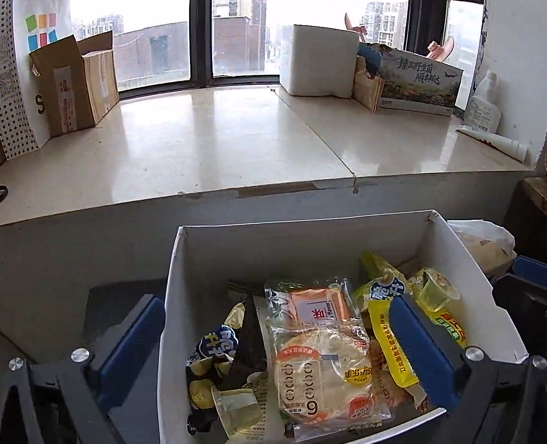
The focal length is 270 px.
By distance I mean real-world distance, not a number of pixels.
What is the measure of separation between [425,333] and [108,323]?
345 millimetres

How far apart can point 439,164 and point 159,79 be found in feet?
2.45

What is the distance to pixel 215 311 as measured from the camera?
30.5 cm

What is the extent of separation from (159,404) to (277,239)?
0.19 m

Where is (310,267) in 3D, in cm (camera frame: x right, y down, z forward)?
(4.1, 5.1, 30.1)

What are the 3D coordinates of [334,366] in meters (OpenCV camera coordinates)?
(0.045, 0.108, 0.178)

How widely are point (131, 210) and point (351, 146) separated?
1.034ft

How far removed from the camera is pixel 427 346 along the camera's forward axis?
7.4 cm

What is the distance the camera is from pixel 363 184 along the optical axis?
324 millimetres

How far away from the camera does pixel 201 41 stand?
0.61 meters

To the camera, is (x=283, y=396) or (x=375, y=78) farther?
(x=375, y=78)

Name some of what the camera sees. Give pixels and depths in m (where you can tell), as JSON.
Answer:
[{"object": "white box", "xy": [178, 353], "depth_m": 0.182}, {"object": "pale window ledge", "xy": [239, 142]}, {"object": "round cake packet", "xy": [321, 370], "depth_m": 0.175}]

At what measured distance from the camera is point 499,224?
497 millimetres

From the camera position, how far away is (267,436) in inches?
6.34

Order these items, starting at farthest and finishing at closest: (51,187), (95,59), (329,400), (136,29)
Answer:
(136,29) > (95,59) > (51,187) > (329,400)

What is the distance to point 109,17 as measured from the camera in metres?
0.49

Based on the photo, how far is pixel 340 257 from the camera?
0.30m

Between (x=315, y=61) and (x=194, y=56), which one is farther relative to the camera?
(x=194, y=56)
